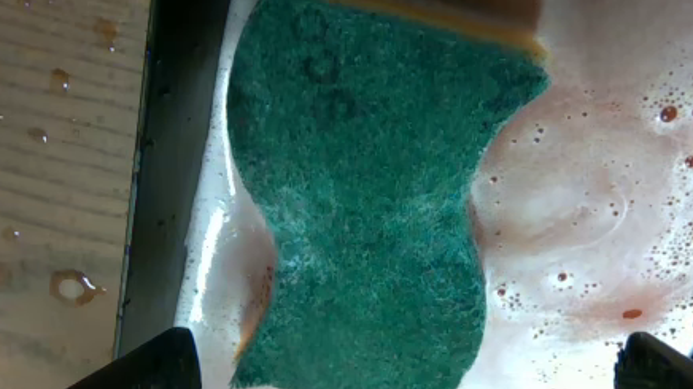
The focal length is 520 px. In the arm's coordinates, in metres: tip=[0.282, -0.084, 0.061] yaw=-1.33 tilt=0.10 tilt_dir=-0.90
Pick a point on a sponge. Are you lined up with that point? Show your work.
Sponge: at (366, 207)
Going straight down, the gripper lands at: (389, 236)
Gap right in the image ~ -0.006 m
Gap up in the image ~ 0.010 m
Image right, in the arm's axes = (cos(yaw), sin(yaw)) = (cos(-1.33), sin(-1.33)) = (0.238, -0.971)
Image up, in the arm's axes = (-sin(yaw), cos(yaw)) = (0.971, 0.238)
Move = gap right * image right + gap up * image up = -0.006 * (0.238, -0.971) + 0.010 * (0.971, 0.238) = (0.008, 0.008) m
Target = tip + move = (0.282, -0.084) + (0.008, 0.008) = (0.290, -0.076) m
Length of the move = sqrt(0.008**2 + 0.008**2) = 0.011 m
Lined up (within 0.02 m)? 0.011 < 0.02, so yes
